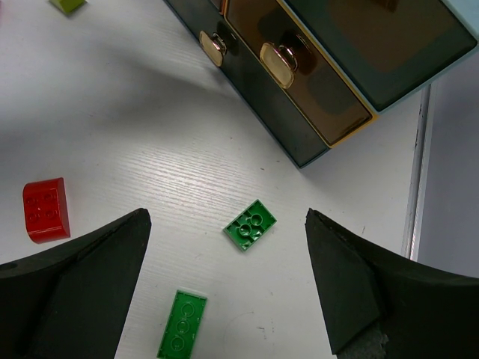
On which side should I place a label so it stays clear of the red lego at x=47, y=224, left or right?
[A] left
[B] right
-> B
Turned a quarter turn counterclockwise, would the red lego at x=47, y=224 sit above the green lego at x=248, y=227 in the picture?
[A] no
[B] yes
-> A
